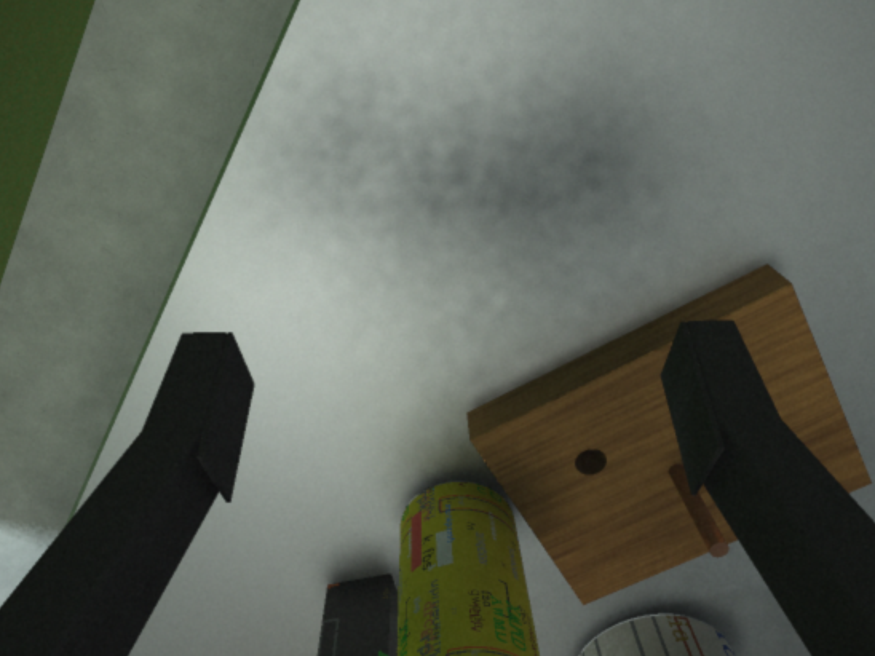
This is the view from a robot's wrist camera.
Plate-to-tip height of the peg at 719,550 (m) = 0.044 m
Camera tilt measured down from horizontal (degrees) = 62°
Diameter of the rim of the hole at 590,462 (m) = 0.013 m
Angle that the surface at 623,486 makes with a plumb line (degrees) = 90°
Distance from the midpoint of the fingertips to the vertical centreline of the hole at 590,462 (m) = 0.129 m
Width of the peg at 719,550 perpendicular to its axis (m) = 0.007 m
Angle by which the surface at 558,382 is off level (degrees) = 90°
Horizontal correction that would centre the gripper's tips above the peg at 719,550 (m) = 0.155 m
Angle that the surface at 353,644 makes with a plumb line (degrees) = 0°
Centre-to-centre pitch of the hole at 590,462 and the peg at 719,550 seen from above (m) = 0.037 m
